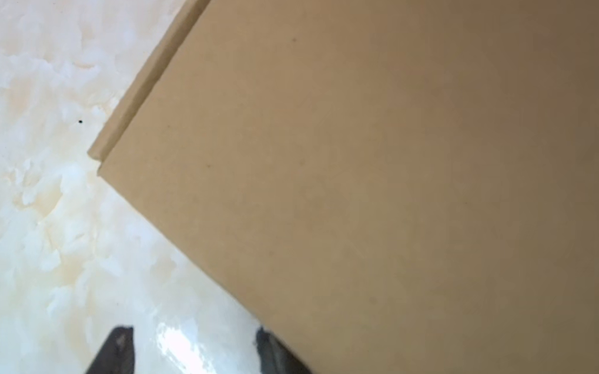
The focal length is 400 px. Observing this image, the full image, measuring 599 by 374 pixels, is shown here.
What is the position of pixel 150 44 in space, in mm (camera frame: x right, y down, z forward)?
(-75, -67, 184)

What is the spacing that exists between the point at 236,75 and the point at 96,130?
0.110m

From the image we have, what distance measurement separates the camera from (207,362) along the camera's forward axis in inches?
5.80

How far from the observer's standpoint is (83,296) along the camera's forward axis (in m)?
0.164

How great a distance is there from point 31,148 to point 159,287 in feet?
0.366

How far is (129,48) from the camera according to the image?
187 mm

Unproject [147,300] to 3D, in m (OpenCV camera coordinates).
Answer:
(-0.061, 0.043, 0.157)

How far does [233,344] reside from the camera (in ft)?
0.480

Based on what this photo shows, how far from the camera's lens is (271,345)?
3.66 inches

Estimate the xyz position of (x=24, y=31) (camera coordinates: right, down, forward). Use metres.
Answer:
(-0.176, -0.093, 0.213)

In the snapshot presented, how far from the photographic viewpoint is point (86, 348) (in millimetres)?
159

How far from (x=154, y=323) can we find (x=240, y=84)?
0.097 meters

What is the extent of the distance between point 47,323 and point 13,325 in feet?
0.074

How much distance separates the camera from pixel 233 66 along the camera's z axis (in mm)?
111

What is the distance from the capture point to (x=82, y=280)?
0.166 meters

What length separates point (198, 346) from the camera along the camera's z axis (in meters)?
0.149
